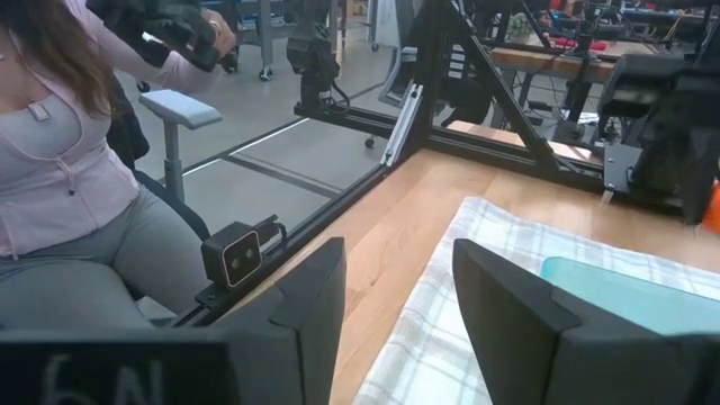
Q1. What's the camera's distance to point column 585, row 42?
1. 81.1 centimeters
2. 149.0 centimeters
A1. 2.

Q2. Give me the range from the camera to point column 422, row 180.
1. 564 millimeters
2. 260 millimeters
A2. 1.

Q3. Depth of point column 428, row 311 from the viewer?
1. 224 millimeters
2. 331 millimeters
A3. 2.

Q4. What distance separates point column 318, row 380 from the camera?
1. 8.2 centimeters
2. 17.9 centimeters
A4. 1.

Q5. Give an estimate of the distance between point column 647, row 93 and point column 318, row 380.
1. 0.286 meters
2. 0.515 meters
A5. 1.

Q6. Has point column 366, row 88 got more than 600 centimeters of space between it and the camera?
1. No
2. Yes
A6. 1.

